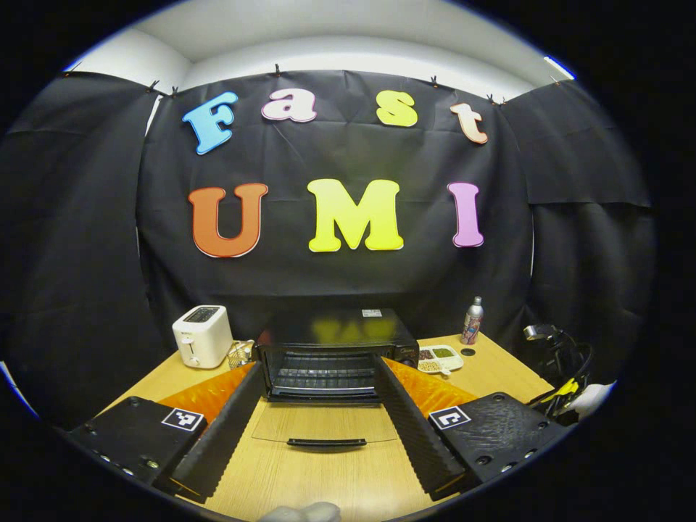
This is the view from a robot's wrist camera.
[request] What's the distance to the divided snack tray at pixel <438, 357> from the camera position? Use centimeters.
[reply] 59.2
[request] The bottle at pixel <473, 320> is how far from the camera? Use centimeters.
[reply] 64.8
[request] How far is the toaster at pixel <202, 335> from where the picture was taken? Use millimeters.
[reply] 474
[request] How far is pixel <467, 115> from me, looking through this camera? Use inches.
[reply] 29.9
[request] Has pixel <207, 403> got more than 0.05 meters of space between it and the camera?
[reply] Yes.
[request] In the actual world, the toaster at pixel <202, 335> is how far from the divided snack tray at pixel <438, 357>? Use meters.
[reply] 0.658
